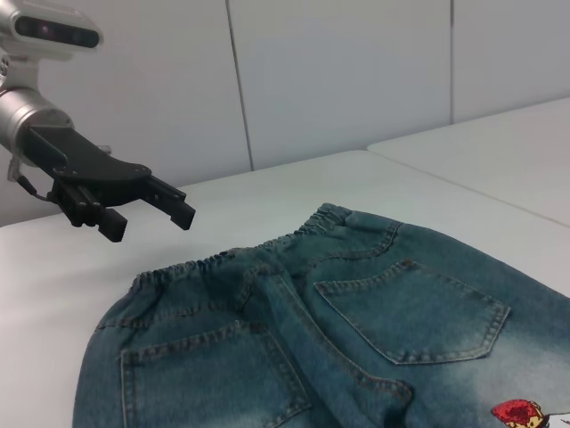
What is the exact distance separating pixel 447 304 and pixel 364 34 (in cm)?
57.0

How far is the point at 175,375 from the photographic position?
390 millimetres

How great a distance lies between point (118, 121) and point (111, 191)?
1.180 ft

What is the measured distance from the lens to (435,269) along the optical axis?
47.9 cm

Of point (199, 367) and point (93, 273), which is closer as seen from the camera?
point (199, 367)

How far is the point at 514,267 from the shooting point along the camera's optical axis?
0.49 metres

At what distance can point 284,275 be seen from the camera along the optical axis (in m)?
0.49

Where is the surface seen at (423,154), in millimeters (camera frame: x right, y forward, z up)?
(209, 851, 95)

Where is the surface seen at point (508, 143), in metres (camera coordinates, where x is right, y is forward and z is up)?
(0.341, 0.855, 0.114)

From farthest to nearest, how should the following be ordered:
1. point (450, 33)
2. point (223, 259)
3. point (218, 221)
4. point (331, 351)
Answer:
point (450, 33), point (218, 221), point (223, 259), point (331, 351)

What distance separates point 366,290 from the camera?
0.46m

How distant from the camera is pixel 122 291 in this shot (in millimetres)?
537

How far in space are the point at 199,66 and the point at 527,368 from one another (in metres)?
0.63

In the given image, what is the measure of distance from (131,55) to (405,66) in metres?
0.45

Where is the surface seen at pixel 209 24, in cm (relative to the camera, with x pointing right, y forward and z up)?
(-11.8, 78.9, 27.7)

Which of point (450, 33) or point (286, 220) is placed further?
point (450, 33)

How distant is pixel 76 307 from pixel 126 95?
38.0cm

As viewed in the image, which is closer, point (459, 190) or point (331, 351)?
point (331, 351)

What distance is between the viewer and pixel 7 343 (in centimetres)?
47.1

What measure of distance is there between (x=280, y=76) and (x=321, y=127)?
0.11 metres

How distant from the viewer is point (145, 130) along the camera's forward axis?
819 millimetres

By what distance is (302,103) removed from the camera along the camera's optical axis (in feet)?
2.89

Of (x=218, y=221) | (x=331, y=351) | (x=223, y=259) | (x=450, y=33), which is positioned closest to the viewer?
(x=331, y=351)
